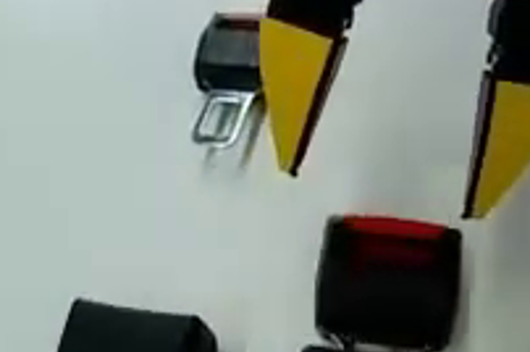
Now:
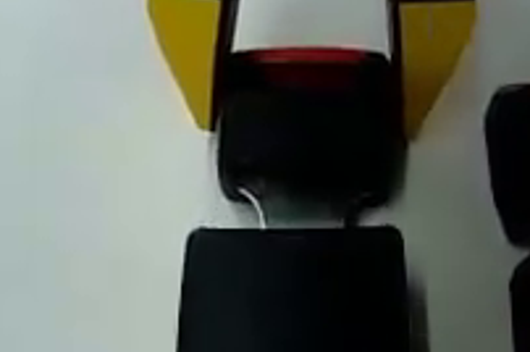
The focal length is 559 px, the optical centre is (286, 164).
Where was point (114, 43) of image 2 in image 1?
[76, 132]
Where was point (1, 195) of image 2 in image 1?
out of view
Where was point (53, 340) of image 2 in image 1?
out of view
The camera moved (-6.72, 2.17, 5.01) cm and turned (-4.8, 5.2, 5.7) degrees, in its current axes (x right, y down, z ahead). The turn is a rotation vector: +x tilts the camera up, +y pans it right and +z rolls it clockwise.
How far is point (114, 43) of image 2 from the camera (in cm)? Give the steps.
Match in image 1: (76, 132)
Lens distortion: too large to triangulate
Estimated depth ≈ 21.5 cm
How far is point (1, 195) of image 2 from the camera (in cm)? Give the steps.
Match in image 1: out of view, so can't triangulate
Estimated depth ≈ 17.8 cm
